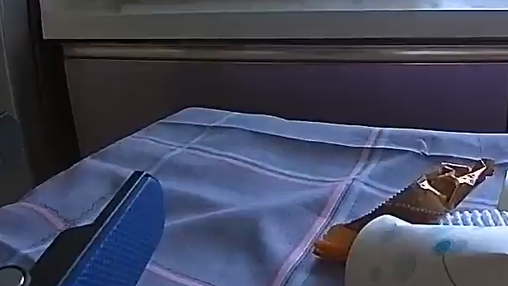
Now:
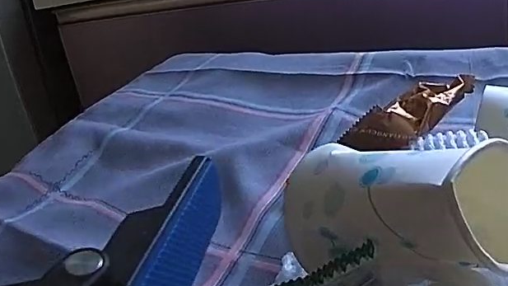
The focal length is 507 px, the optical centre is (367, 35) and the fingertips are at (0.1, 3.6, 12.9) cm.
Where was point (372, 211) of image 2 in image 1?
[445, 276]
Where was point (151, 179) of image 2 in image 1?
[175, 228]
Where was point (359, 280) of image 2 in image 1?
out of view
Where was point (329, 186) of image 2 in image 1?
[400, 254]
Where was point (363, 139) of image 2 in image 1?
[402, 212]
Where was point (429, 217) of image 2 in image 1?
[497, 281]
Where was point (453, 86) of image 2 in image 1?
[475, 168]
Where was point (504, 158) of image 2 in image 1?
out of view
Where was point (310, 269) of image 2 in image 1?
out of view
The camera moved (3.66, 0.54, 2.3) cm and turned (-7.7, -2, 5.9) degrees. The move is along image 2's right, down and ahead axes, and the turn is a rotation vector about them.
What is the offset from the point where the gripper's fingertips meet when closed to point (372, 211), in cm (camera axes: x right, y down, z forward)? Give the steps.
Same point in image 1: (445, 276)
Lens distortion: too large to triangulate
Estimated depth ≈ 14.0 cm
Right of the camera ≈ 0.1 cm
Down from the camera ≈ 5.1 cm
From the fingertips = (right, down, depth) − fingertips = (0.1, 5.1, 14.0) − (0.1, 3.6, 12.9) = (0.0, 1.5, 1.1) cm
Between the fingers? maybe
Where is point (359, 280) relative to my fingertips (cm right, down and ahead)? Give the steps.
Same point in image 1: out of view, so can't triangulate
Estimated depth ≈ 14.3 cm
Right of the camera ≈ -0.2 cm
Down from the camera ≈ 7.5 cm
From the fingertips = (right, down, depth) − fingertips = (-0.2, 7.5, 14.3) − (0.1, 3.6, 12.9) = (-0.3, 3.9, 1.4) cm
Between the fingers? no
